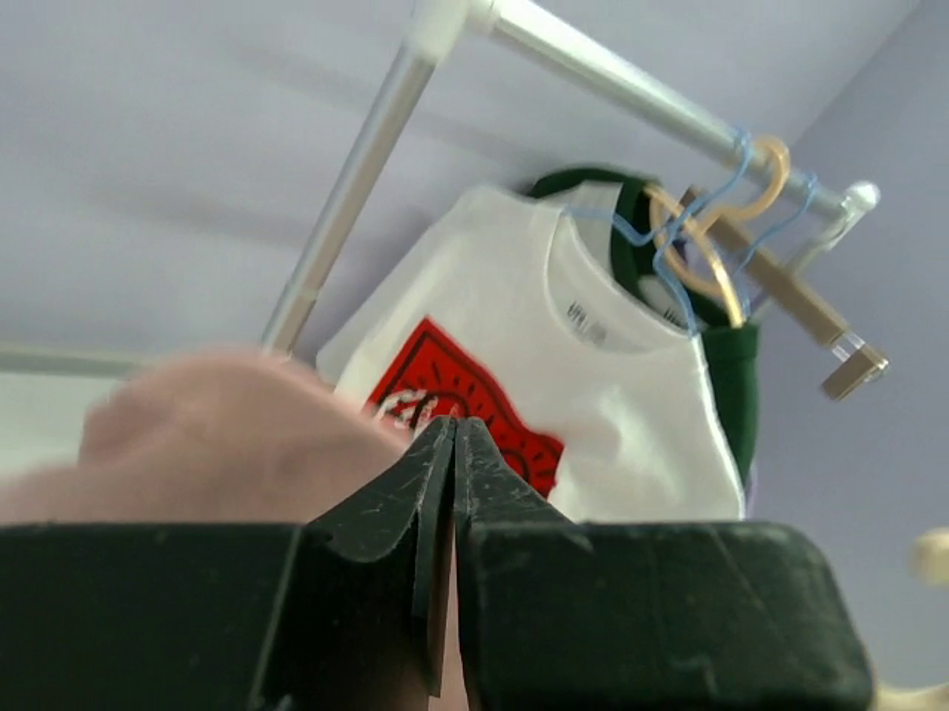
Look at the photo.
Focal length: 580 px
Which way should the end effector shift to line up with the pink cloth @ column 218, row 436, left or right? Answer in a sentence.

In the photo, the pink cloth @ column 218, row 436 is found to the left of the gripper.

Determine whether the t-shirt cloth @ column 490, row 326 is positioned to the right of the gripper in the frame.

yes

How deep is the t-shirt cloth @ column 490, row 326 relative to the fingertips, in the gripper's pointing direction, in centimetres? No need to be exact. Answer in a sentence.

For the fingertips to be even with the t-shirt cloth @ column 490, row 326, the arm must advance 30 cm.

